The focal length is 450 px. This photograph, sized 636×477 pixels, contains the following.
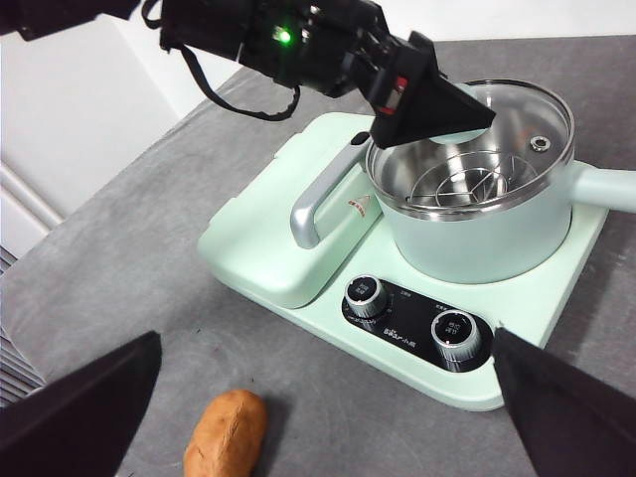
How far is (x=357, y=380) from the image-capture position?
0.412 metres

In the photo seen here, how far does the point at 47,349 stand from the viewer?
61.0 centimetres

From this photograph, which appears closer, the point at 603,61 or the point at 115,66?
the point at 603,61

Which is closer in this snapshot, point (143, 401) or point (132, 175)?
point (143, 401)

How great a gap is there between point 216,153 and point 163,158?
133 millimetres

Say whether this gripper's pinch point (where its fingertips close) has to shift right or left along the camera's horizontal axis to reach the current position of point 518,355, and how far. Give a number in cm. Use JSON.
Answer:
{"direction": "right", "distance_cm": 4.4}

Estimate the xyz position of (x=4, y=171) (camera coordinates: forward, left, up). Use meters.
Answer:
(1.327, 0.950, 0.194)

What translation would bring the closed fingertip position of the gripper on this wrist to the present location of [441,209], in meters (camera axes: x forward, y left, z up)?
(0.191, -0.080, 0.049)

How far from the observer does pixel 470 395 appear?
0.313 m

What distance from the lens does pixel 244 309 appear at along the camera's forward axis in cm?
52.4

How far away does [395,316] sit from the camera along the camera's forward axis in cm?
37.4

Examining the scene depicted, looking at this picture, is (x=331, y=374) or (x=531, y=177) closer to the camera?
(x=531, y=177)

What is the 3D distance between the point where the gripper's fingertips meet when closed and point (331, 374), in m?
0.319

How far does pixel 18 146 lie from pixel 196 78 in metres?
1.303

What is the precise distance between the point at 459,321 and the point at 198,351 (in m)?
0.307

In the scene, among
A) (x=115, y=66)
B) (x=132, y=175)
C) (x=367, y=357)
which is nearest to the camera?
(x=367, y=357)

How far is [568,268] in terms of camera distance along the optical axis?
348 mm

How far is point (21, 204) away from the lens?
1.387m

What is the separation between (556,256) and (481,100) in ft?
0.457

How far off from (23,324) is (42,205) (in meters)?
0.910

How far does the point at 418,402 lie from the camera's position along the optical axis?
0.378 meters

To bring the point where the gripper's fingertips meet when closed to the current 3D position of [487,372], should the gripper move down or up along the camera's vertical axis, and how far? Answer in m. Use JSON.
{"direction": "down", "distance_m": 0.066}

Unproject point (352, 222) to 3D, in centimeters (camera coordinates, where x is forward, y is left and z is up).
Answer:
(43.5, -2.6, 1.5)

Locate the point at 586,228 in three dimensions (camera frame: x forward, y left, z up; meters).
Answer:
(0.366, -0.212, 0.007)

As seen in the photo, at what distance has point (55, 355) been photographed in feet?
1.955

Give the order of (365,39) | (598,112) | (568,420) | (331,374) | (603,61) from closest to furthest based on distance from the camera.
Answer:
(568,420) → (365,39) → (331,374) → (598,112) → (603,61)

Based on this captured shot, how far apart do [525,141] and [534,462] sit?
29.3cm
